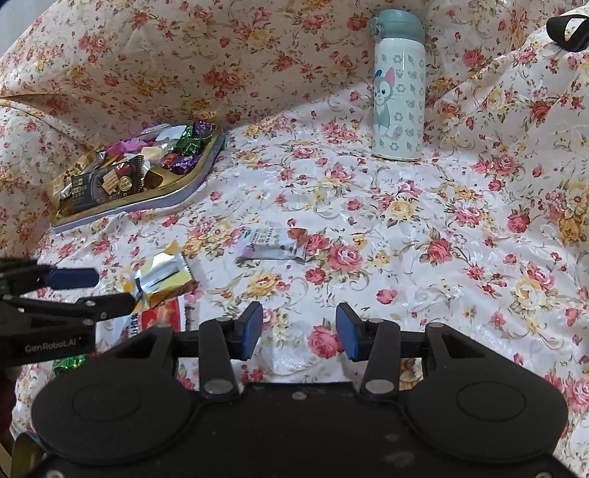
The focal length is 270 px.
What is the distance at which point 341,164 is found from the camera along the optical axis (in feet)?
0.99

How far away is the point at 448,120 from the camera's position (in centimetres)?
29.5

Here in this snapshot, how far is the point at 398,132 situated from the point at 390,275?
181mm

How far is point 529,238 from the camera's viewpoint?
0.619 feet

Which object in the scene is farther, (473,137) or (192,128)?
(192,128)

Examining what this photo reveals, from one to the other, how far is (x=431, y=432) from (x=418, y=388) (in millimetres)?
14

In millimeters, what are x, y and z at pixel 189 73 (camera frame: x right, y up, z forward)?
(-164, 247, 327)

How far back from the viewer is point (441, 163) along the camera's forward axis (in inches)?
11.32

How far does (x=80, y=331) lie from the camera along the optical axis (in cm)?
10.9

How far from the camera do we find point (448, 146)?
0.30m

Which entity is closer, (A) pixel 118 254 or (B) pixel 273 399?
(B) pixel 273 399

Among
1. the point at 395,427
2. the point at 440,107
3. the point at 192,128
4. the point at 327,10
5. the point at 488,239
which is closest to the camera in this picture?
the point at 395,427

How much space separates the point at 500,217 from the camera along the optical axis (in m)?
0.22

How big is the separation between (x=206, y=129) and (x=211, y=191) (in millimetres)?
127

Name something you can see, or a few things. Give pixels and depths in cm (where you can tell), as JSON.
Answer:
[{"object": "black strap", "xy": [567, 29]}, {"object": "green wrapper", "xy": [66, 363]}, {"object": "small white snack packet", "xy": [272, 246], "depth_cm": 22.5}, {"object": "gold tray", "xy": [161, 192], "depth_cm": 28.2}]

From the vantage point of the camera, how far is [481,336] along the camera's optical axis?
0.501 feet

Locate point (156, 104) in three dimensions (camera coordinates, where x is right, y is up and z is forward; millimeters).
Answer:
(-245, 230, 378)

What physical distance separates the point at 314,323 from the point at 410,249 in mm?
100
